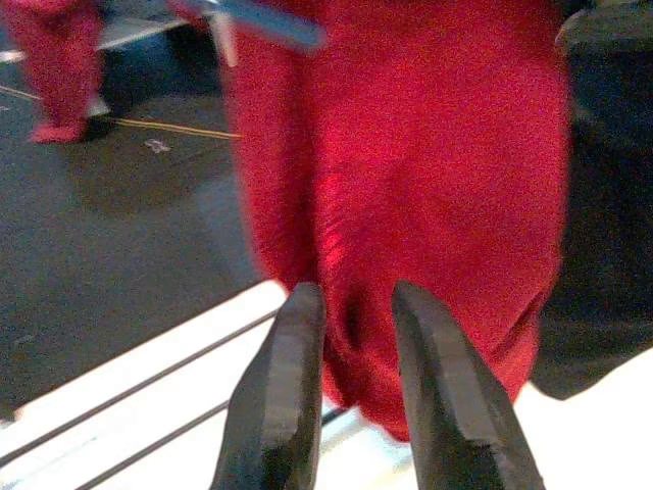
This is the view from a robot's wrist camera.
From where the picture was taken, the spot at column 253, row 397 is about 6.4 cm away.
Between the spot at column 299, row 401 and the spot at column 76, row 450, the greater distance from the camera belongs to the spot at column 76, row 450.
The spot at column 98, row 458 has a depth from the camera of 73.4 cm.
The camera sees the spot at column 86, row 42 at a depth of 94.3 cm.
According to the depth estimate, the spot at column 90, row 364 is 82.6 cm from the camera.
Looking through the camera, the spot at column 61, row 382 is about 81.1 cm away.
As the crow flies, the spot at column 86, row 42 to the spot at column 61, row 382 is 74.2 cm.
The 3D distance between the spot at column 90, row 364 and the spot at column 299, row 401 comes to 92.4 cm.
